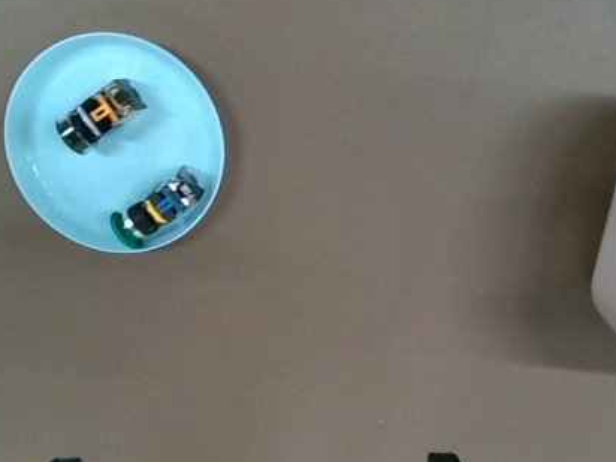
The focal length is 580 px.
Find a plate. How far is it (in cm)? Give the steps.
Pixel: (74, 189)
Opposite edges: (5, 142), (223, 142)
Size in the image = 223 - 5 = 218 px
Real size: about 18.7 cm
Depth = focal length * real size / size in the image = 580 * 18.7 / 218 = 49.8 cm
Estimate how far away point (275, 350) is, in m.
0.565
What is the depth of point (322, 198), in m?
0.516
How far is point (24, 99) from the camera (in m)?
0.484
